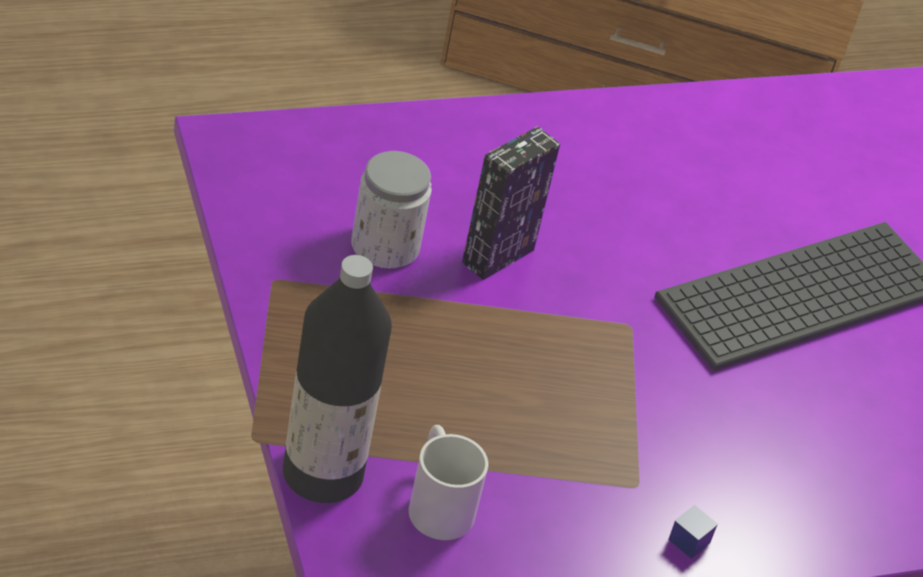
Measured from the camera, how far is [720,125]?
107.75 inches

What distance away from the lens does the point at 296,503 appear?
7.139 ft

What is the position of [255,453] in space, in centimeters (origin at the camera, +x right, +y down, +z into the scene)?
(-34.3, 27.4, 342.8)

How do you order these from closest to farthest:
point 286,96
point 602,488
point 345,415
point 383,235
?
point 345,415, point 602,488, point 383,235, point 286,96

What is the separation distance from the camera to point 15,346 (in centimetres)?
351.3

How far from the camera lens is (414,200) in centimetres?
237.6

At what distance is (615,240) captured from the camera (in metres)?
2.544

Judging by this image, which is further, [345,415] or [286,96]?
[286,96]

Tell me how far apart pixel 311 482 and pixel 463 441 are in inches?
6.50

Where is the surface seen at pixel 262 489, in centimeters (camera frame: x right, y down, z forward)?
(-32.6, 32.9, 337.6)

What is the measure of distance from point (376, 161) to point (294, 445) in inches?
16.01

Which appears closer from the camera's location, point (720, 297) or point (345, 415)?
point (345, 415)

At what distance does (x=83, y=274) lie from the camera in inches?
143.99

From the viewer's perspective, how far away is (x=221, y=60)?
4135 millimetres

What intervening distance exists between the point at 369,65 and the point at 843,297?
6.126 feet

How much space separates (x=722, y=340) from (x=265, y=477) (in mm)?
1183

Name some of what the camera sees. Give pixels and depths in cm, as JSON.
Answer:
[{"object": "mug", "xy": [447, 485], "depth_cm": 211.1}, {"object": "keyboard", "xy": [795, 296], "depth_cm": 249.8}]

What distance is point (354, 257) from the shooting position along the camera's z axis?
6.575 ft
